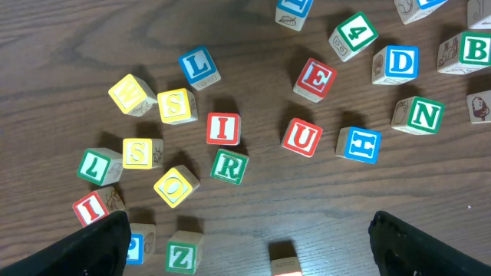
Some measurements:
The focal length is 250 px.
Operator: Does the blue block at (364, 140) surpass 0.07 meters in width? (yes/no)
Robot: No
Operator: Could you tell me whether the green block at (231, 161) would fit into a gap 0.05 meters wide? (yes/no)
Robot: Yes
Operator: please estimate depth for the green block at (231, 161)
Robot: Approximately 0.241 meters.
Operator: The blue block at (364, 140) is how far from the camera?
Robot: Roughly 0.233 meters.
